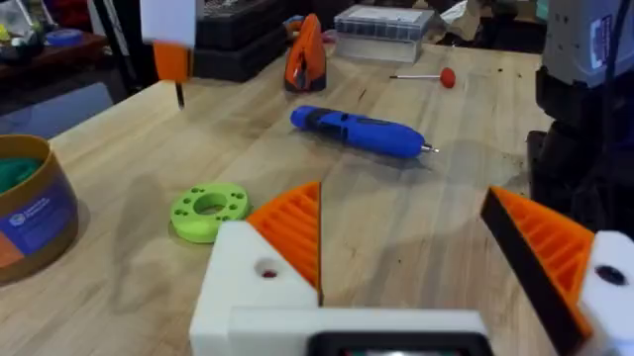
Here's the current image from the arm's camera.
| camera-to-surface at (x=198, y=258) distance | 37.2 cm |
| camera-nearest of the surface at (x=629, y=247) and the surface at (x=176, y=230) | The surface at (x=629, y=247) |
| camera proximity the surface at (x=338, y=252) vs the surface at (x=176, y=188) | The surface at (x=338, y=252) |
| nearer the camera, the surface at (x=579, y=275) or the surface at (x=83, y=167) | The surface at (x=579, y=275) |
